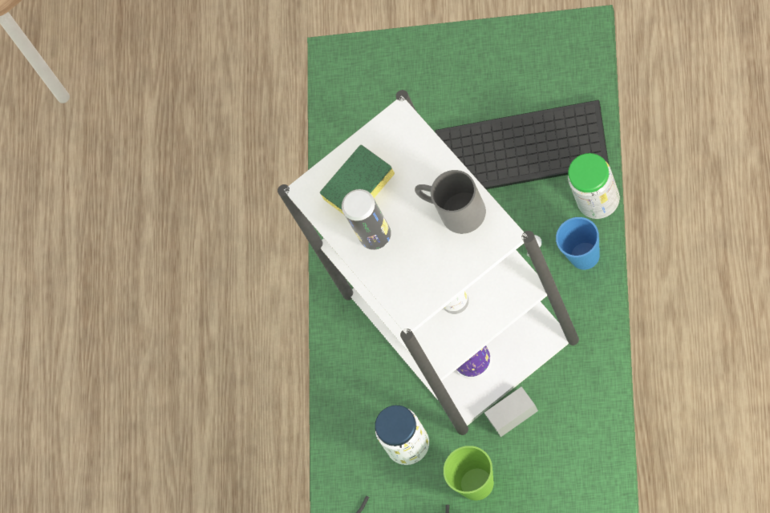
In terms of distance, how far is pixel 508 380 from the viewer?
505.0 centimetres

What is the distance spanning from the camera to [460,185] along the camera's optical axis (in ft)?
15.22

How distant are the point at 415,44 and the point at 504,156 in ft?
0.98

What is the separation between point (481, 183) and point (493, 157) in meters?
0.05

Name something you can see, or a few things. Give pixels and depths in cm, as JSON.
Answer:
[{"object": "mug", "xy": [455, 200], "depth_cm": 466.4}, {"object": "block", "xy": [511, 411], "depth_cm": 500.1}]

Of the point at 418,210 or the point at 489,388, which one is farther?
the point at 489,388

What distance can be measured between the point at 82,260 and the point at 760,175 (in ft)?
4.74

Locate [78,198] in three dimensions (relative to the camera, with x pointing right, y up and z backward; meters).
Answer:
(-0.659, 0.125, -6.251)

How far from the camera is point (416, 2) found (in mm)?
6254

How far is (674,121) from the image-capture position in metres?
6.03

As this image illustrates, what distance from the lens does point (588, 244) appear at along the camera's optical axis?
16.789 feet

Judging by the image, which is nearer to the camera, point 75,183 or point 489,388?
point 489,388

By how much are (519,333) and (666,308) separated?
2.854ft

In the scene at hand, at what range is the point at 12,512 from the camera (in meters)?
6.01

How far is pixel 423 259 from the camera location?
15.233 ft

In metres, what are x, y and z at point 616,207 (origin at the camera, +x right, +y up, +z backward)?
(0.408, 0.087, -5.127)

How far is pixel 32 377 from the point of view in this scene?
611.8cm

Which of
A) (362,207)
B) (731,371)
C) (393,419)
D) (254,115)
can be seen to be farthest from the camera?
(254,115)
